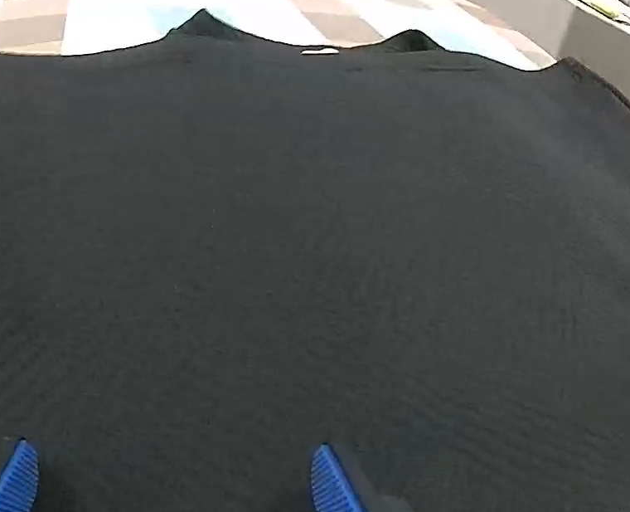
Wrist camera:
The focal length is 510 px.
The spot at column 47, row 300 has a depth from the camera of 14.7 centimetres.
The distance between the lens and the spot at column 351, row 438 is 14.6 centimetres.
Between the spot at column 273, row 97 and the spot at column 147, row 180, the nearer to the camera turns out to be the spot at column 147, row 180.
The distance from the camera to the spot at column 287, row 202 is 21.1 centimetres.
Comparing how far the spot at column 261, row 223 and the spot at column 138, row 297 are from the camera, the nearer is the spot at column 138, row 297.
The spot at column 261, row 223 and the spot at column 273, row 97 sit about 10.7 centimetres from each other.
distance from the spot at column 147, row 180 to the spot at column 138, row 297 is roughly 6.2 centimetres
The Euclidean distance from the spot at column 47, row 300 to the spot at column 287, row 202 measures 10.4 centimetres.
